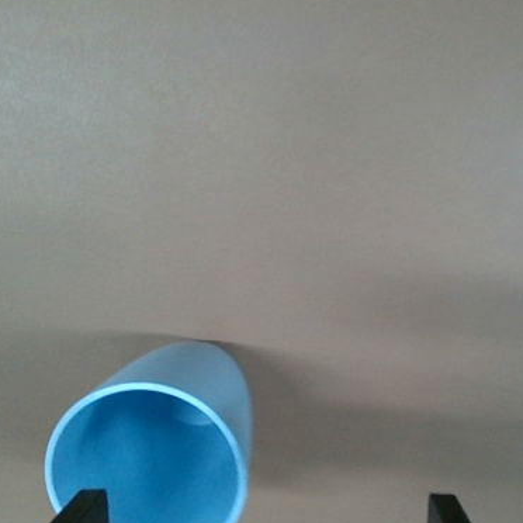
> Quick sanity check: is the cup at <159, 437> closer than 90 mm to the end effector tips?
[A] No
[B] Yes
A
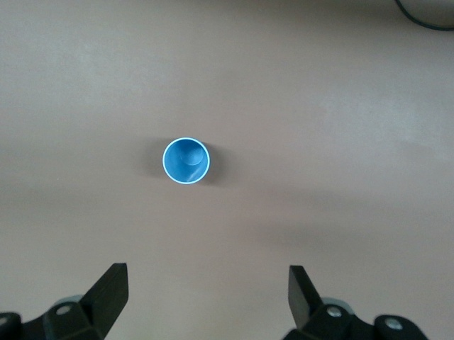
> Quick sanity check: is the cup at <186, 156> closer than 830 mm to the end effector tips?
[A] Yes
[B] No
A
